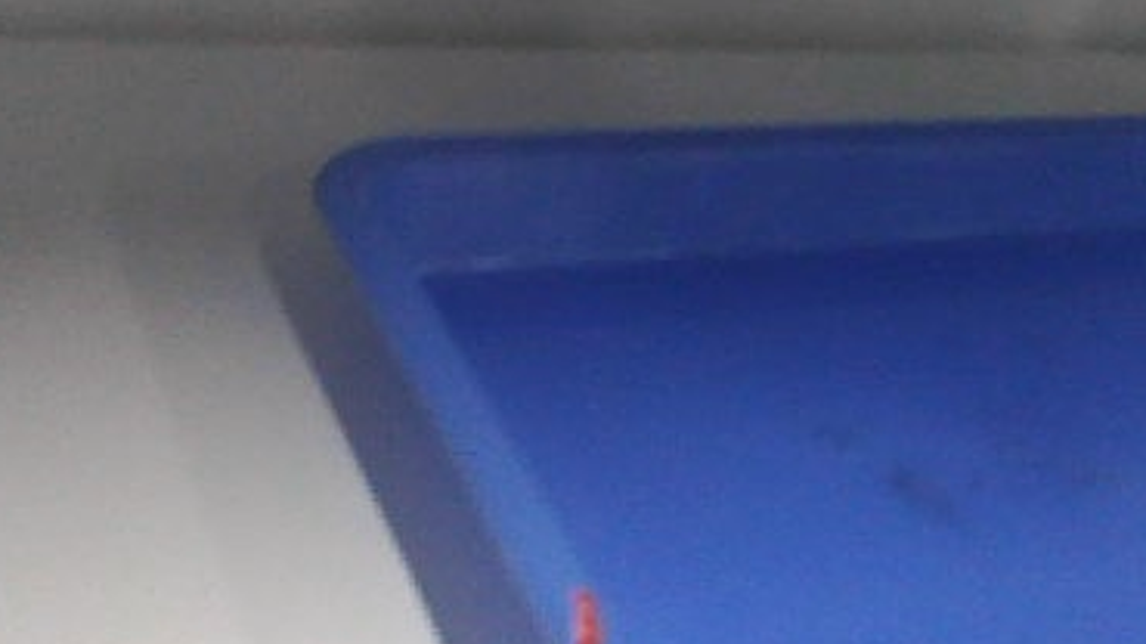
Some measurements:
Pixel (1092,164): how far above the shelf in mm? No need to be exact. 24mm
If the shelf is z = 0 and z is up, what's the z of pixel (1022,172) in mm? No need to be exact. 22mm
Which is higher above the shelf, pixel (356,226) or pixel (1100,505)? Pixel (356,226)
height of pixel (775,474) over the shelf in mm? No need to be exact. 0mm
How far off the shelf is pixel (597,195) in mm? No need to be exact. 22mm
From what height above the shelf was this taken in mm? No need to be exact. 212mm
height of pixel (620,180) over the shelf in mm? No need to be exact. 26mm
